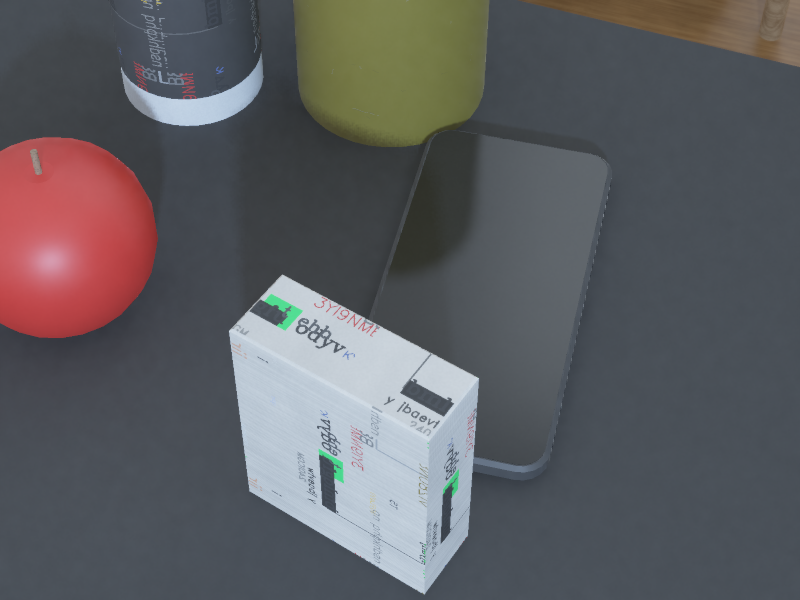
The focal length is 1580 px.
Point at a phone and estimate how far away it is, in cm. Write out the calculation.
Position in the image: (498, 280)
Opposite edges: (381, 279), (579, 323)
Apparent span = sqrt((579 - 381)^2 + (323 - 279)^2) = 203 px
True span ≈ 7.6 cm
Distance = focal length * true span / apparent span = 1580 * 7.6 / 203 = 59.2 cm
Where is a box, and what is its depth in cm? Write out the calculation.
Position in the image: (355, 431)
Opposite edges: (232, 356), (470, 497)
Apparent span = sqrt((470 - 232)^2 + (497 - 356)^2) = 277 px
True span ≈ 9.1 cm
Distance = focal length * true span / apparent span = 1580 * 9.1 / 277 = 51.9 cm
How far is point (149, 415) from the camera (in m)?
0.57
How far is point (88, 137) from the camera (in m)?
0.66
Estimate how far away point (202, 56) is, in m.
0.63
